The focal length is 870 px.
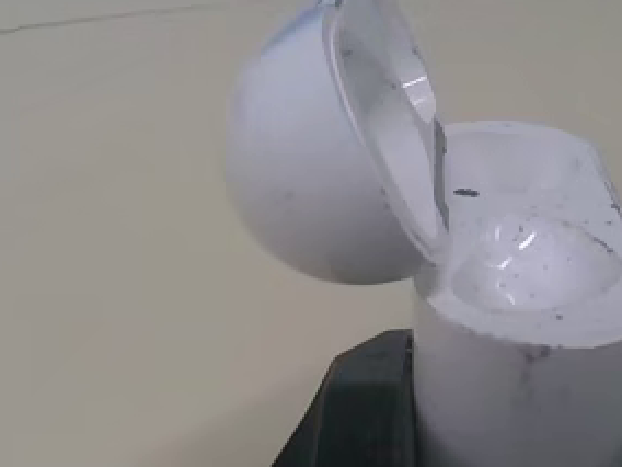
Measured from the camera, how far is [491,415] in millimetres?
66

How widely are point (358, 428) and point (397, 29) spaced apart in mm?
41

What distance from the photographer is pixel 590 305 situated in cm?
6.5

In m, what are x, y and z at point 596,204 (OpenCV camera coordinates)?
(0.026, -0.003, 0.075)

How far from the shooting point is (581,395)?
2.50 inches

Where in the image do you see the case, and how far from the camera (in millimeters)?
(526,384), 63 millimeters

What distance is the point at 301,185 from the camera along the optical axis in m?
0.068

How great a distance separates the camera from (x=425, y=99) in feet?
0.279

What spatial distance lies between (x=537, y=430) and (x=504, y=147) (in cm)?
2.9

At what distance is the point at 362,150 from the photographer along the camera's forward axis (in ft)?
0.216

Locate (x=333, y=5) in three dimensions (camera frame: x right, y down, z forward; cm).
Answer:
(0.2, -1.9, 7.3)

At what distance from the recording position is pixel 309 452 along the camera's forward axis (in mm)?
69

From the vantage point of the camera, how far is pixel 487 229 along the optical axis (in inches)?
2.77
